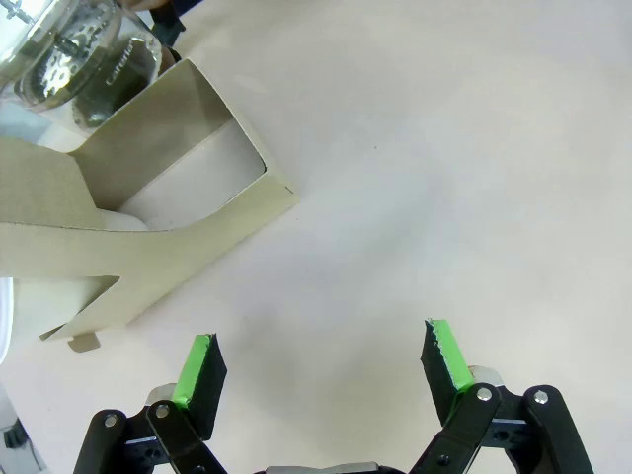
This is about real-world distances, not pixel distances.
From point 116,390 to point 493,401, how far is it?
0.995ft

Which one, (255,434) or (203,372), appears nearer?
(203,372)

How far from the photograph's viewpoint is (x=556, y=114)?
0.225 meters

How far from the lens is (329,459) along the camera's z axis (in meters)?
0.233

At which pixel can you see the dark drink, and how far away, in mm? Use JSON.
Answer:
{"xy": [94, 74], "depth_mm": 174}

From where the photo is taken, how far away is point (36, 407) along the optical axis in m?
0.281

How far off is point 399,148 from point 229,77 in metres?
0.150

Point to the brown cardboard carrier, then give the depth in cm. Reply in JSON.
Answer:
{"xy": [159, 248], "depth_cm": 18.4}

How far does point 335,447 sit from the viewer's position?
23.3 centimetres

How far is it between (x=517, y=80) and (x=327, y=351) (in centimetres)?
25.4

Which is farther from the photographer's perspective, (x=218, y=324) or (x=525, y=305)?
(x=218, y=324)

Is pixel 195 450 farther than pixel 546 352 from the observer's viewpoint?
No

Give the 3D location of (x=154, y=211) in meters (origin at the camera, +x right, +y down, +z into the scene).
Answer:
(-0.130, -0.025, 0.268)

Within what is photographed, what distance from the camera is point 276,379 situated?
24.4 cm

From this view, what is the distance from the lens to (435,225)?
0.235m

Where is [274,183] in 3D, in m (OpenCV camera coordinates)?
(-0.024, -0.033, 0.199)

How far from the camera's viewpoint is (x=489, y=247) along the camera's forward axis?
0.228 metres

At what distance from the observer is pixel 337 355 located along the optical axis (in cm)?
23.9

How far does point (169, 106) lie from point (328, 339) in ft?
0.634
